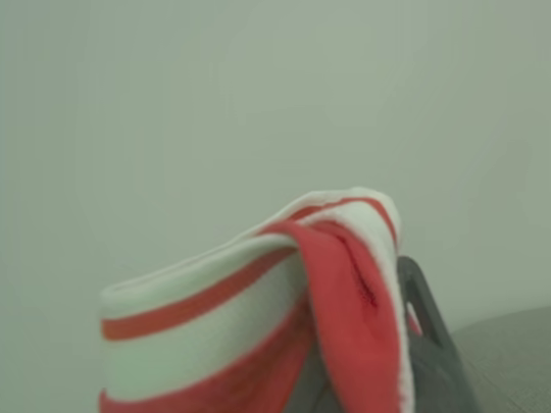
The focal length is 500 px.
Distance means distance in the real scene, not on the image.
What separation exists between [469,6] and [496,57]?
0.080m

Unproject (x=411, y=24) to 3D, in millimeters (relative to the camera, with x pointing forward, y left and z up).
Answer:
(596, -162, 217)

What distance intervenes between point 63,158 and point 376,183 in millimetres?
354

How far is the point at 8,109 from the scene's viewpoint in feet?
1.688

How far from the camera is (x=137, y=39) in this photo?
52.6 cm

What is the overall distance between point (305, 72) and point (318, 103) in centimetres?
3.8

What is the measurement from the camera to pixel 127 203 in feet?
1.878

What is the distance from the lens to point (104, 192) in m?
0.562

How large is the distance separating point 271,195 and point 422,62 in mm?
250

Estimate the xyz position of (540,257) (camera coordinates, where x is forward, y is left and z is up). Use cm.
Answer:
(78.2, -44.8, -8.4)

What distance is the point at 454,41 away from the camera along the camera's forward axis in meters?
0.617

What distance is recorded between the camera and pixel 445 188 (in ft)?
2.262

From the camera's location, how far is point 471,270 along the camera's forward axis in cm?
75.1

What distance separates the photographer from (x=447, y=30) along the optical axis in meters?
0.608

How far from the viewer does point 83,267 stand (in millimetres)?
577

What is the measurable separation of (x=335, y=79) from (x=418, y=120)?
0.432 feet

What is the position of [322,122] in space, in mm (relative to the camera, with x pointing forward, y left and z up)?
(608, -57, 100)

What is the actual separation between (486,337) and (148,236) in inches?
19.23
